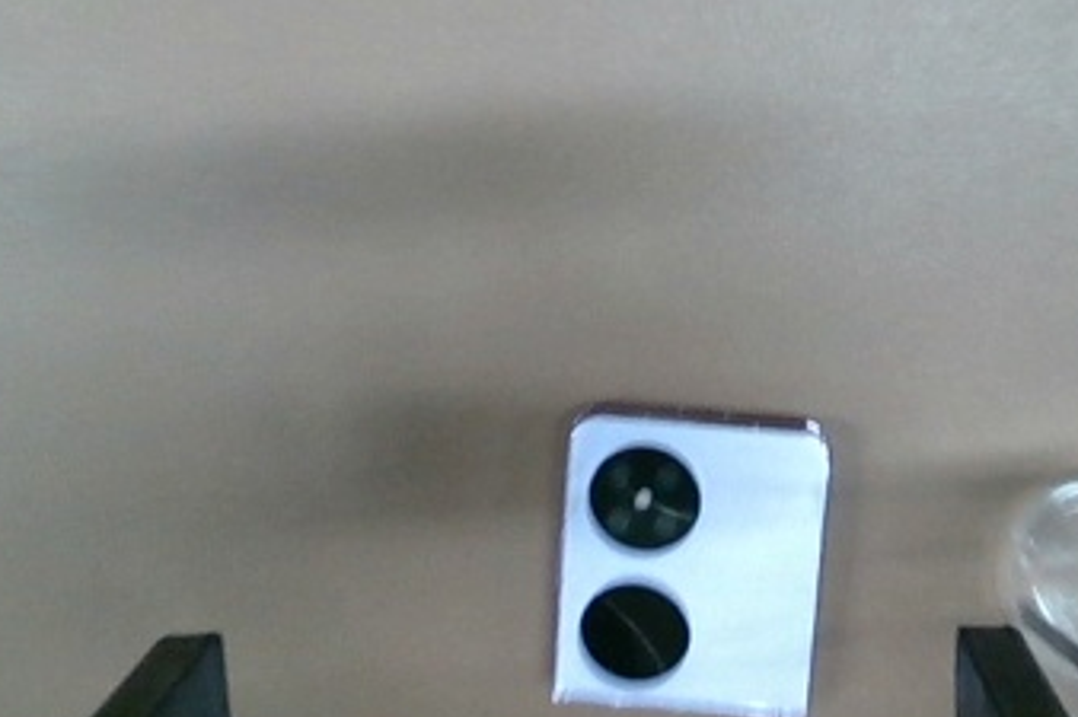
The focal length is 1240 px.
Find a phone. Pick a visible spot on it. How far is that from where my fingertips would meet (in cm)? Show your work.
Where the fingertips would meet: at (593, 651), depth ≈ 16.4 cm
Phone: at (690, 568), depth ≈ 35.6 cm
Ahead = object depth - fingertip depth = 35.6 - 16.4 = 19.2 cm
Right of the fingertips ≈ 1.5 cm
Down from the fingertips ≈ 4.6 cm
Total distance = sqrt(ahead^2 + right^2 + down^2) = sqrt(19.2^2 + 1.5^2 + 4.6^2) = 19.8 cm
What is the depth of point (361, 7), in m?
0.357
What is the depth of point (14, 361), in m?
0.371
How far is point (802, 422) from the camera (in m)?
0.362
